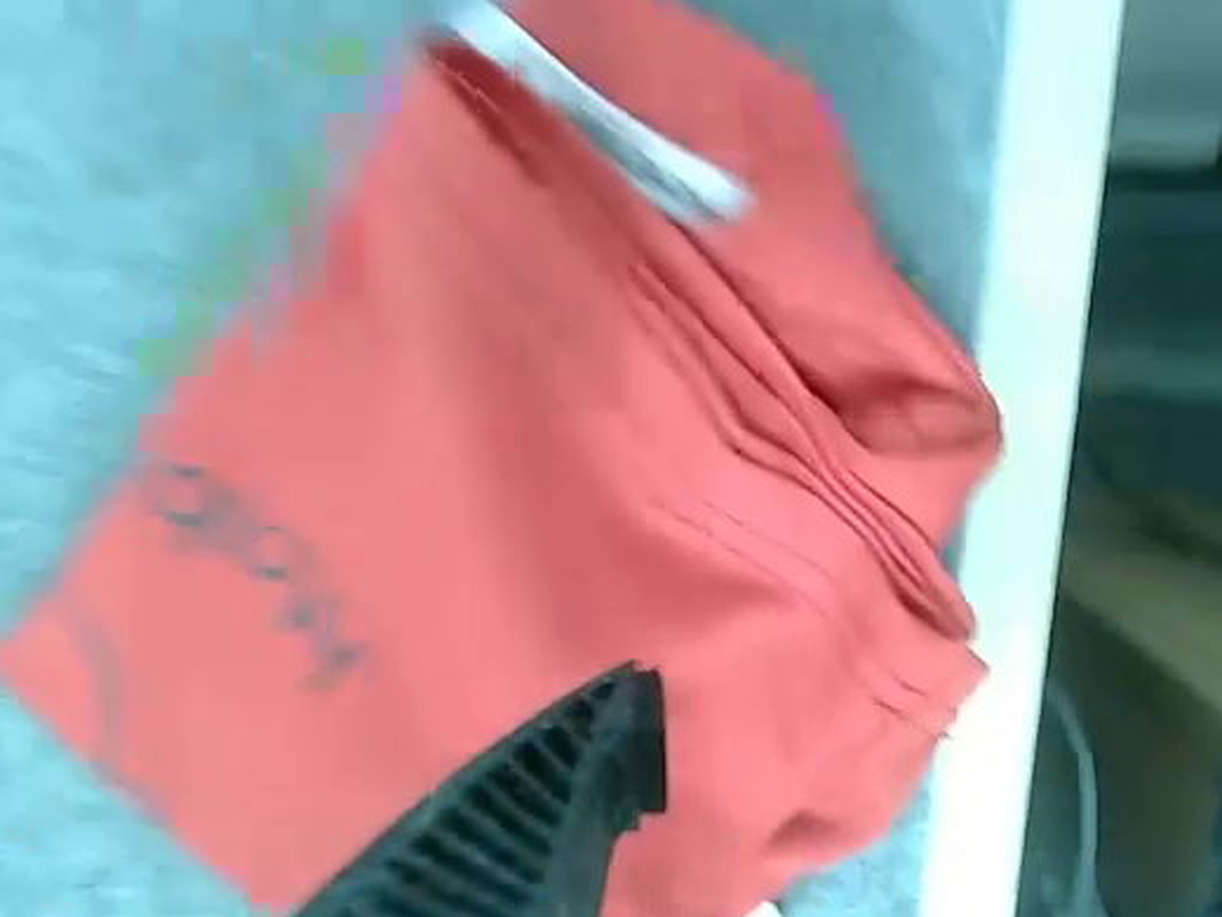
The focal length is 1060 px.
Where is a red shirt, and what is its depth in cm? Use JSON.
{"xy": [532, 473], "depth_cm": 20.6}
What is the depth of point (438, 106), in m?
0.191
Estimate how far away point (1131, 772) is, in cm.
50.3
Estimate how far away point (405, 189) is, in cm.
19.4
